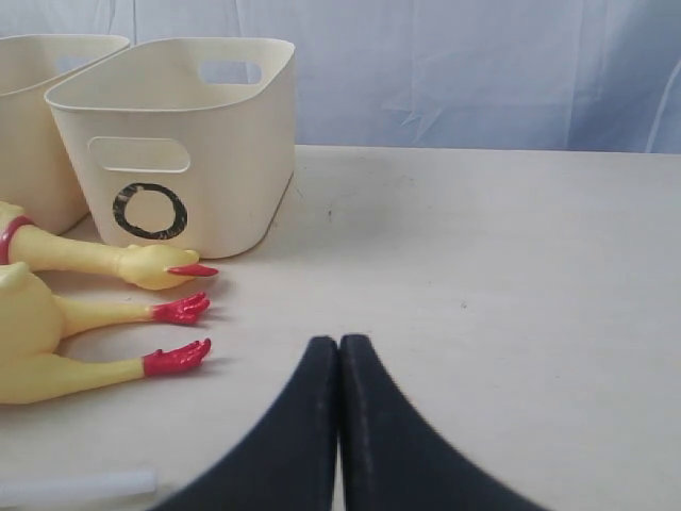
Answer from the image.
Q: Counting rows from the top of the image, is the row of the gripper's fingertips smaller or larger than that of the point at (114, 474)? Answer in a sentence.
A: The row number is smaller for the gripper's fingertips.
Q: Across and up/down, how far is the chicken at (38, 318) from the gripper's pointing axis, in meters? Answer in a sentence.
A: The alignment correction needed for the chicken at (38, 318) in the end effector's frame is 0.195m left and 0.103m down.
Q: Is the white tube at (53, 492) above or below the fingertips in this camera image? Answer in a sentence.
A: The white tube at (53, 492) appears below the fingertips in the camera image.
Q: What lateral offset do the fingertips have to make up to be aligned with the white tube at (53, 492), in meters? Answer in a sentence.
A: The arm's lateral step to align the jaws with the white tube at (53, 492) is 0.148m left.
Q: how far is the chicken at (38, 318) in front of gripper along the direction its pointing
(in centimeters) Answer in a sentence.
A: To be level with the chicken at (38, 318), the gripper must still advance 20.8cm.
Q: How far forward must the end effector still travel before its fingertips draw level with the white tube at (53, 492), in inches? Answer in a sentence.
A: Ignoring sideways offset, the white tube at (53, 492) is ahead of the fingertips along the gripper's axis by 4.5in.
